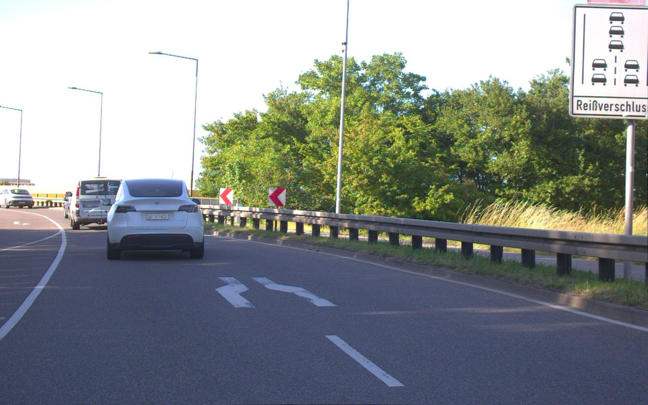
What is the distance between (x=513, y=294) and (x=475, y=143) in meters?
43.1

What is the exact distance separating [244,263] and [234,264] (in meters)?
0.21

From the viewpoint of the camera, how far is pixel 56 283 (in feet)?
57.7

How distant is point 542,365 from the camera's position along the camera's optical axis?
380 inches

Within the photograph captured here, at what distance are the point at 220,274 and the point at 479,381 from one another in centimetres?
1100

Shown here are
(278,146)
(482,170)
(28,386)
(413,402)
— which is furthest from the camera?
(482,170)

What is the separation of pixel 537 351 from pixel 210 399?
356 centimetres

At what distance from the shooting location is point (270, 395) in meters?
8.40

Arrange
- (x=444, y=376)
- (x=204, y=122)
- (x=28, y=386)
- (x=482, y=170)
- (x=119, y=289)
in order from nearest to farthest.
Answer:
(x=28, y=386) < (x=444, y=376) < (x=119, y=289) < (x=482, y=170) < (x=204, y=122)

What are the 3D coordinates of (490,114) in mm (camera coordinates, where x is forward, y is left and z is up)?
(57596, -8410, 4139)

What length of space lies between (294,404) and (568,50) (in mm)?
9916

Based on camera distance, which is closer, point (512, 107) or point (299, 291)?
point (299, 291)

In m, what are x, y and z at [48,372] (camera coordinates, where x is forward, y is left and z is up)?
(9.39, 2.22, -1.40)

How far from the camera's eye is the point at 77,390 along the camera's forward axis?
8656 mm

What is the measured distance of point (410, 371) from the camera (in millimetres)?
9427

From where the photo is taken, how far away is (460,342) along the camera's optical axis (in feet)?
36.4

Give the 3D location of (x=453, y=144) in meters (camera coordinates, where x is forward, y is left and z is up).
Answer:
(62.65, -7.16, 2.92)

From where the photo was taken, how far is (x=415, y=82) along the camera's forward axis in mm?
62559

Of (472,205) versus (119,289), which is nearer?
(119,289)

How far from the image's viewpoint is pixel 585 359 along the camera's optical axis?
32.8 ft

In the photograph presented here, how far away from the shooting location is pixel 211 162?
63.0 meters

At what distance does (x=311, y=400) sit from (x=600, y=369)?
2738 millimetres

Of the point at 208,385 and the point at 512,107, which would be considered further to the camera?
the point at 512,107
